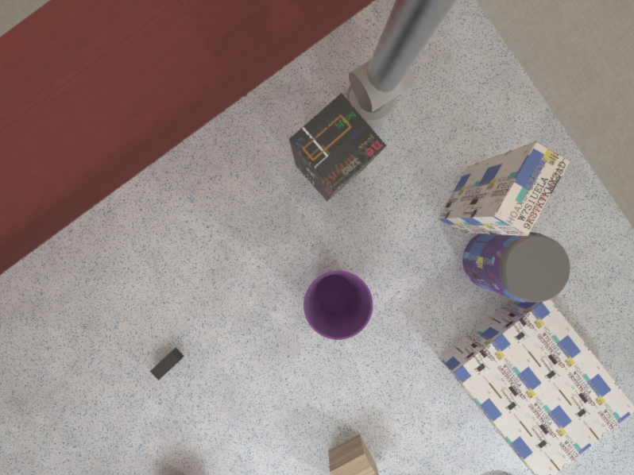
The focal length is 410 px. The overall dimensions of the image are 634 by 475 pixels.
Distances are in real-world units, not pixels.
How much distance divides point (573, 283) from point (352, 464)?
41.7 centimetres

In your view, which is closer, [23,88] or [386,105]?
[23,88]

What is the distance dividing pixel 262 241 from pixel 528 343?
1.292 feet

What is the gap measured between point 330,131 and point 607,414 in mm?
535

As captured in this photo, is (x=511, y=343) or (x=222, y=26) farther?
(x=511, y=343)

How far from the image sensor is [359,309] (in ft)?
1.82

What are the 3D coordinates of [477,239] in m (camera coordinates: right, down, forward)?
(0.228, 0.003, 0.579)

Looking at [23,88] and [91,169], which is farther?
[91,169]

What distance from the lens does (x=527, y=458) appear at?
0.55 m

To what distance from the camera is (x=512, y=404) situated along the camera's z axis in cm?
55.0

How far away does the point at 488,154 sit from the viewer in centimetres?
60.1

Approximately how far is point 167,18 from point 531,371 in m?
0.62

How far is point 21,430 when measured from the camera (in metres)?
0.60

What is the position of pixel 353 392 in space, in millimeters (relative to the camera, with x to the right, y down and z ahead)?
(54, 233, 610)

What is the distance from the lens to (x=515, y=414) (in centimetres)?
55.1

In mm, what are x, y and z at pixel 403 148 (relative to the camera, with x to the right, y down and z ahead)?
(128, -132, 599)

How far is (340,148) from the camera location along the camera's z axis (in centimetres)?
40.6

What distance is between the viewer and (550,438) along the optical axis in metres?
0.55

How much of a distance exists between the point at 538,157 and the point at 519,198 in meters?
0.04

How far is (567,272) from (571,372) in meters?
0.17

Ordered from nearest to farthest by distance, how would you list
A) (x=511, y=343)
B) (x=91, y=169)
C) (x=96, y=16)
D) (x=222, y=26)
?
(x=96, y=16) < (x=222, y=26) < (x=511, y=343) < (x=91, y=169)

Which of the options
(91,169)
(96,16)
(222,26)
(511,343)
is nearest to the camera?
(96,16)

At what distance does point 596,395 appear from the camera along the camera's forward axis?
55.2cm
